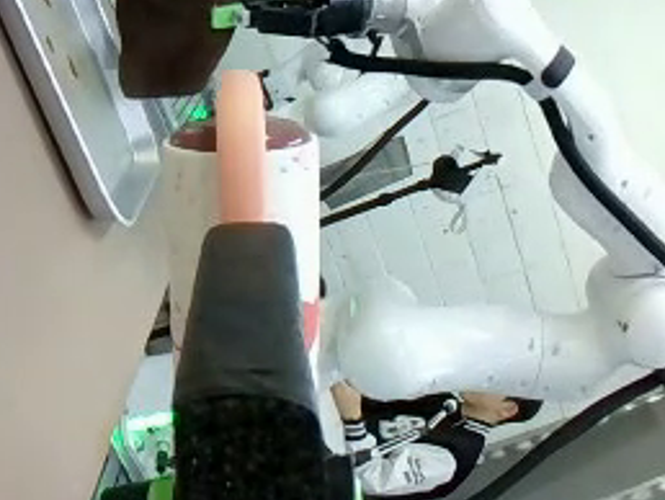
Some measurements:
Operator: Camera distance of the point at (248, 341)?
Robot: 5in
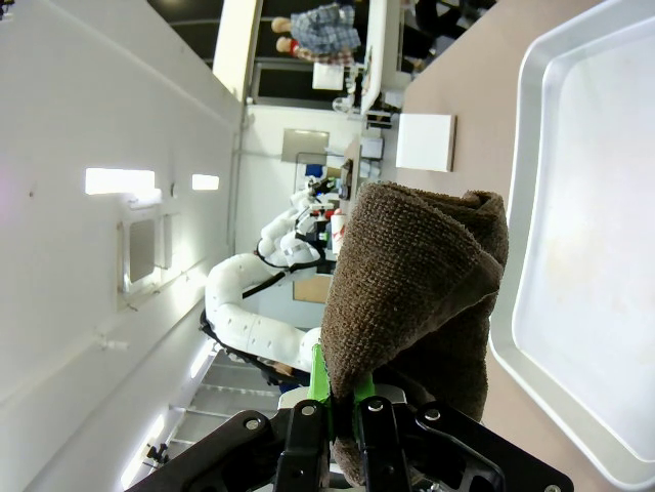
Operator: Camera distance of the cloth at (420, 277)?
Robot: 5in
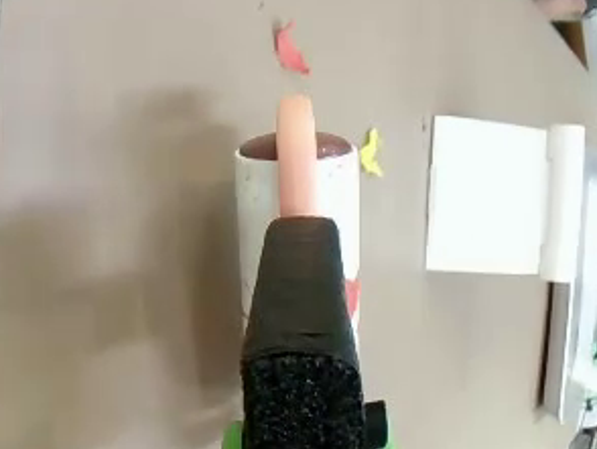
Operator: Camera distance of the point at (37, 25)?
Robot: 8in
